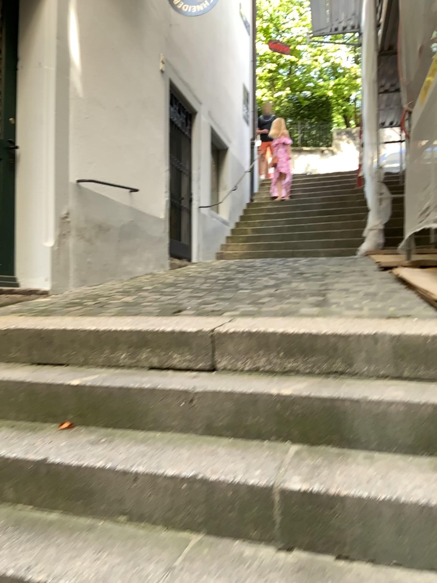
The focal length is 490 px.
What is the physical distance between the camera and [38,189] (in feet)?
11.9

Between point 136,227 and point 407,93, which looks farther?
point 136,227

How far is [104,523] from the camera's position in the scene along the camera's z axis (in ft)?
4.54

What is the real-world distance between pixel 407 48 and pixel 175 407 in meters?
3.57

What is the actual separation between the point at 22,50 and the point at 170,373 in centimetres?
309

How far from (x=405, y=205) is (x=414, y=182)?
24 cm

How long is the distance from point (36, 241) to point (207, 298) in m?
1.55

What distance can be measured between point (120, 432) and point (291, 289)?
1675 millimetres

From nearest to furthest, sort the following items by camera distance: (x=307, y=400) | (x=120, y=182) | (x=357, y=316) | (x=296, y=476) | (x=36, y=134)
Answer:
(x=296, y=476) → (x=307, y=400) → (x=357, y=316) → (x=36, y=134) → (x=120, y=182)

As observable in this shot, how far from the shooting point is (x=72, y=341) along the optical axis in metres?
2.10

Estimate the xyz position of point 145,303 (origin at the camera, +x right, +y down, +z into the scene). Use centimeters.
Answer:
(-44, 8, 289)

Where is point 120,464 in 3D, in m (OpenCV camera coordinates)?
(-0.29, 0.51, 1.42)

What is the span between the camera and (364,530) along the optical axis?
119cm

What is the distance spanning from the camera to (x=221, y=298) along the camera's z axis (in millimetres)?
2840

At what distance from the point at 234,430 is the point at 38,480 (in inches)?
24.6

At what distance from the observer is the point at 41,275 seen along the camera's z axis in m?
3.62

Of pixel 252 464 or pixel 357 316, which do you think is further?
pixel 357 316

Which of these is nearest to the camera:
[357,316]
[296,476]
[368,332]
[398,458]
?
[296,476]

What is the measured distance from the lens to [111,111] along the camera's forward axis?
4.55 meters

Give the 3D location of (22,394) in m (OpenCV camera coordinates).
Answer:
(-0.76, 0.40, 1.87)

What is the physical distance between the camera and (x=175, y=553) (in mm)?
1229

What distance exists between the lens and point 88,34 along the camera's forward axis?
13.7ft
